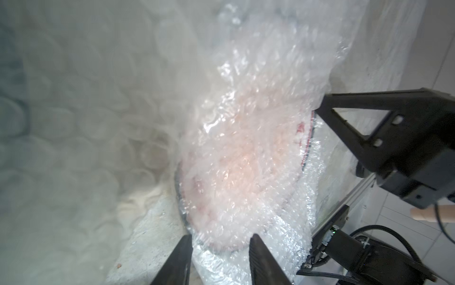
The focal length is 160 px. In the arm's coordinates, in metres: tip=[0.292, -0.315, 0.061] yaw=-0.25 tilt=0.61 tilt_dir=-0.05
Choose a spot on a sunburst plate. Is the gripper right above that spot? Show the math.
Sunburst plate: at (236, 172)
Spot straight below the gripper: (195, 197)
Error right in the image ~ 0.035 m
Error up in the image ~ 0.012 m
Image right, in the arm's axes = (cos(yaw), sin(yaw)) = (cos(-0.25), sin(-0.25)) = (0.969, -0.247)
Image up, in the arm's axes = (-sin(yaw), cos(yaw)) = (0.247, 0.969)
Move = error right * image right + error up * image up = 0.035 * (0.969, -0.247) + 0.012 * (0.247, 0.969) = (0.037, 0.003) m
New position = tip + move = (0.292, -0.315) + (0.037, 0.003) = (0.329, -0.312) m
Length of the move = sqrt(0.037**2 + 0.003**2) = 0.037 m
Lined up (within 0.02 m)? 0.037 >= 0.02, so no
